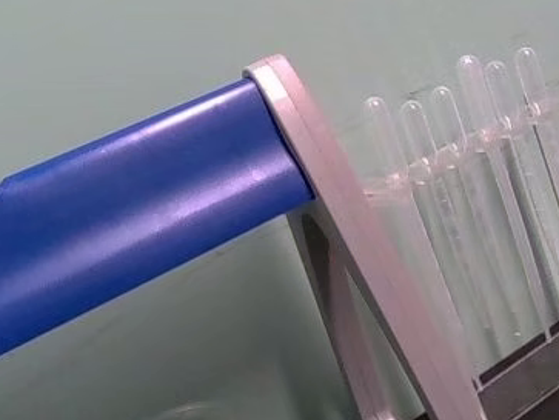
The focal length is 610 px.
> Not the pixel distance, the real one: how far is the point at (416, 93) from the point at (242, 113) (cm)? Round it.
25 centimeters
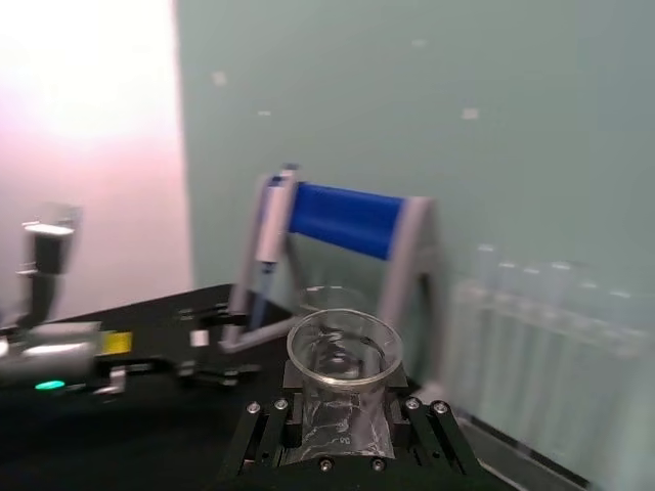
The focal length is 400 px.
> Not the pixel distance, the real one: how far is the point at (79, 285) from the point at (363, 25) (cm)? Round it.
85 centimeters
